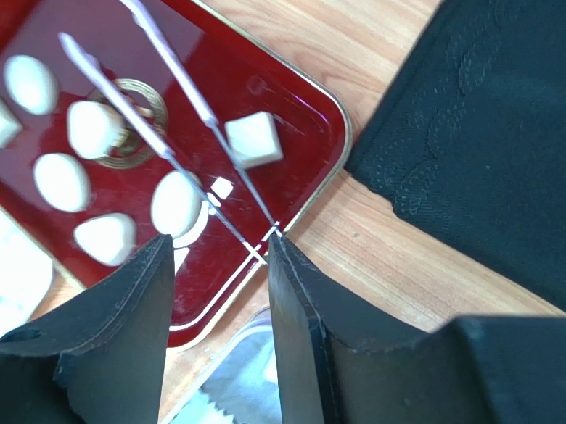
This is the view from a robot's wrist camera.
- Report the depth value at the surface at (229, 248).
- I'd say 26.1 cm.
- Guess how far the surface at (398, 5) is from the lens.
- Looks like 26.5 cm.
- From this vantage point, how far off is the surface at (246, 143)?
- It's 25.0 cm away.
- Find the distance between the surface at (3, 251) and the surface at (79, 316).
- ~23.5 cm
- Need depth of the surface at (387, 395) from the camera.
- It's roughly 5.2 cm from the lens.
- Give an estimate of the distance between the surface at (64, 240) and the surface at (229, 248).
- Close to 10.0 cm.
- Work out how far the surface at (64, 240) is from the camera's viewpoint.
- Estimated at 26.6 cm.
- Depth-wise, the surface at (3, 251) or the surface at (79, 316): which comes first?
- The surface at (79, 316), I think.
